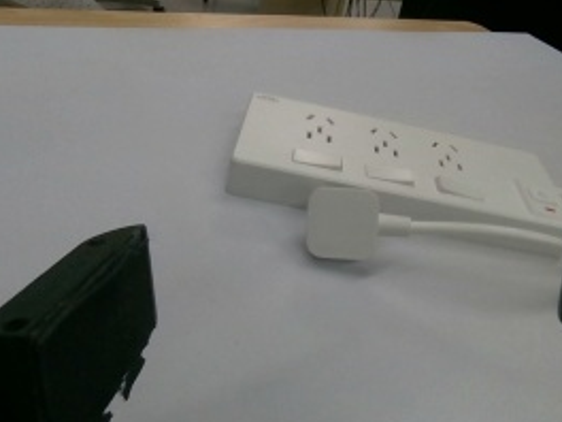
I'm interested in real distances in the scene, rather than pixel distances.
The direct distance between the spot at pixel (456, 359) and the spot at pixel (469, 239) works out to 9.1 cm.
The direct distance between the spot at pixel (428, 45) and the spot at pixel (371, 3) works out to 142.5 cm.
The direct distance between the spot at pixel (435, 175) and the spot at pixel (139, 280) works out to 23.3 cm.
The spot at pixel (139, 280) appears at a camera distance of 8.6 cm.
